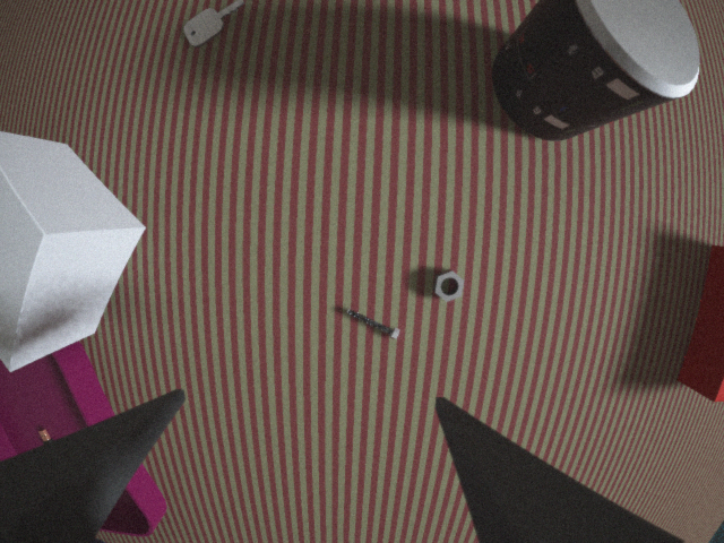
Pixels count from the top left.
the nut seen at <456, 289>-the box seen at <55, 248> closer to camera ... box
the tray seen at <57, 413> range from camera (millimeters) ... 230
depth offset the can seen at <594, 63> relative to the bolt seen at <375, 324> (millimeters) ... -109
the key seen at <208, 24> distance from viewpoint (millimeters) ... 183
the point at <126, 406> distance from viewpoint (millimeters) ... 227
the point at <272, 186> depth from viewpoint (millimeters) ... 201
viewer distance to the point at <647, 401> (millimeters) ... 217
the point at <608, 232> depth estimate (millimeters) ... 200
